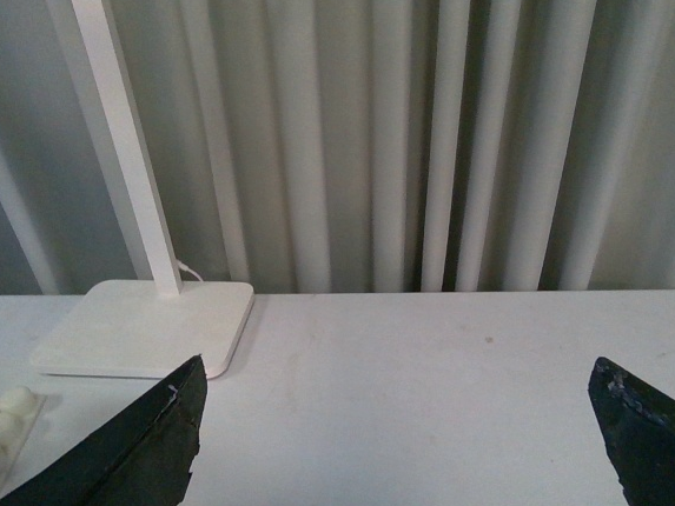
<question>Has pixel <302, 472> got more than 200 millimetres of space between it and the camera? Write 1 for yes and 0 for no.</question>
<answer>1</answer>
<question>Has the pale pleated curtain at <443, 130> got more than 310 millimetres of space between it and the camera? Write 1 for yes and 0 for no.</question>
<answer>1</answer>
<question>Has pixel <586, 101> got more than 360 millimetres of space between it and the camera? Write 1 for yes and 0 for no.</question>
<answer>1</answer>
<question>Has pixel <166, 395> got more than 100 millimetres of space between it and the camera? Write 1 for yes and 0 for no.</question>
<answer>0</answer>
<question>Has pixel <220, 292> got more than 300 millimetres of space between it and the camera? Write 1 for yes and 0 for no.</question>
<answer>1</answer>
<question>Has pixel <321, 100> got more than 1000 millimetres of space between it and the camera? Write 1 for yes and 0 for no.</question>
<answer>0</answer>
